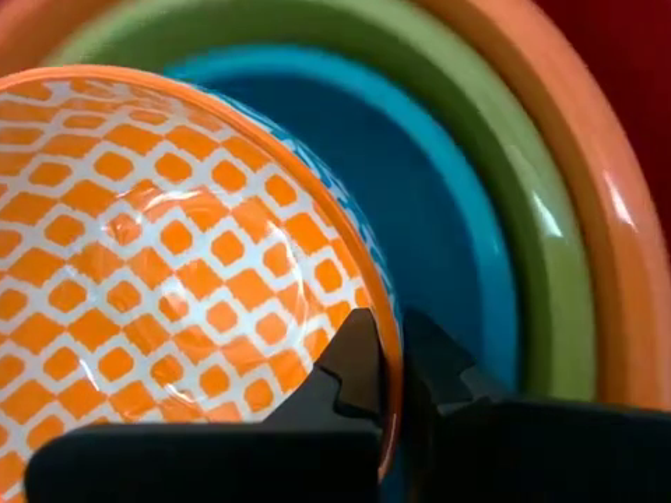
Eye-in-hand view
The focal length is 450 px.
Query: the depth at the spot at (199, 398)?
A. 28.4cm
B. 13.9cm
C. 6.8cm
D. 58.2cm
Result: B. 13.9cm
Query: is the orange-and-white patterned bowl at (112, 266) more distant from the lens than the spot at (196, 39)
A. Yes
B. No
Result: B. No
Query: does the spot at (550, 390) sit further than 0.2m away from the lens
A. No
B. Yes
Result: A. No
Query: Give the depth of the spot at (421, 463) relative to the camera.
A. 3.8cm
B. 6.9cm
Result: B. 6.9cm
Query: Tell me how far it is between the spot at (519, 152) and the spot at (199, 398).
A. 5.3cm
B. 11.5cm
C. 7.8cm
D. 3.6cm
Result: B. 11.5cm
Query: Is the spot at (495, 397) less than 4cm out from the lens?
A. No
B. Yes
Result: A. No
